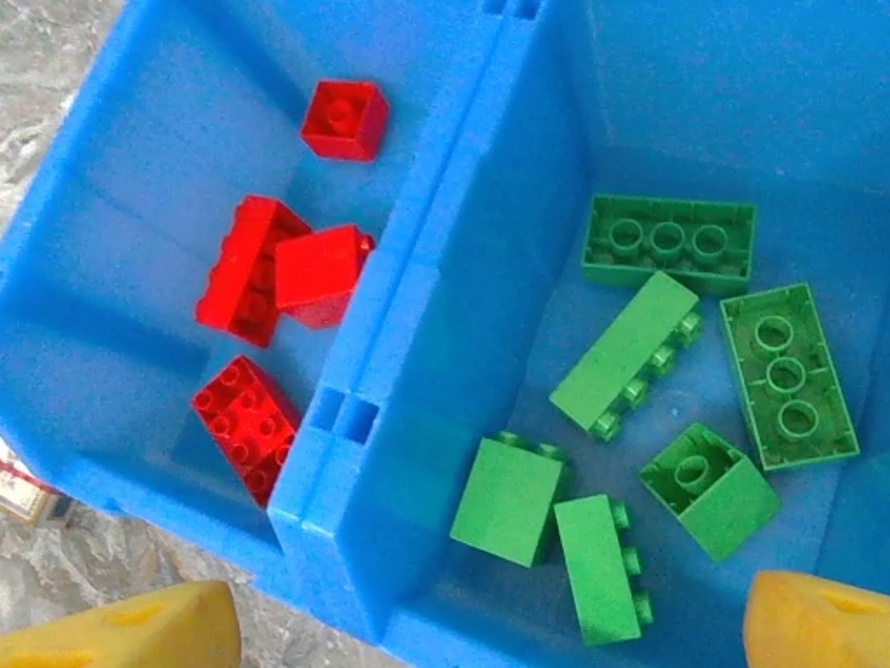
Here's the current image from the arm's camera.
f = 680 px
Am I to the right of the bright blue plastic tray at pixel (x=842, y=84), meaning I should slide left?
No

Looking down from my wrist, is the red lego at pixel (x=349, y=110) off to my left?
Yes

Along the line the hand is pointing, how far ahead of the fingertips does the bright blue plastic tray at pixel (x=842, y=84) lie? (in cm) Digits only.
17.6

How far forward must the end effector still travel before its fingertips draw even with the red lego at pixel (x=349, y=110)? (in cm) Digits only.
27.3

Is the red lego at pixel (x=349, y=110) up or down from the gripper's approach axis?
up

